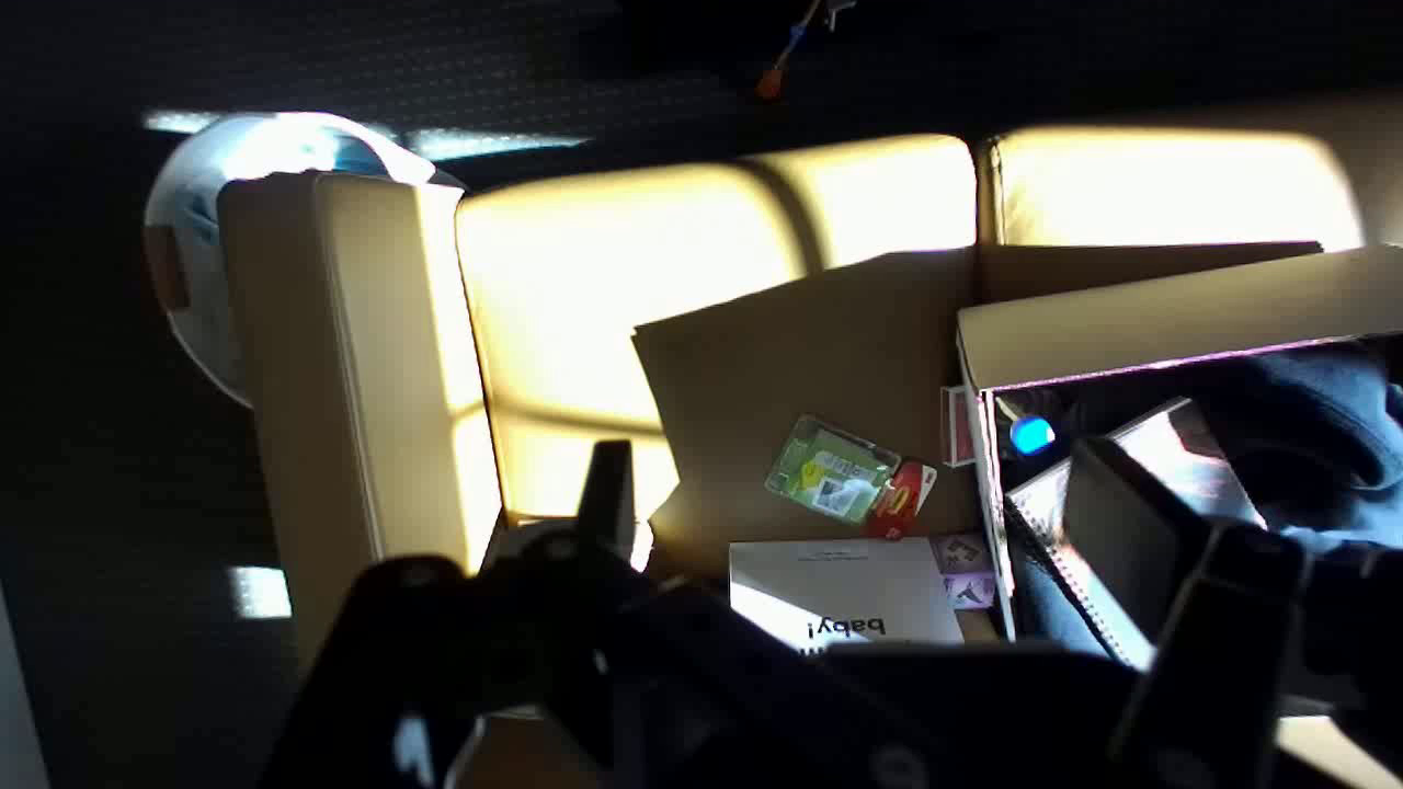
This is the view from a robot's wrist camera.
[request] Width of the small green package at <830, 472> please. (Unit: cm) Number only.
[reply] 11.6
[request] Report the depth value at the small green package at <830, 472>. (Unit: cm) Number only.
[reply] 89.9
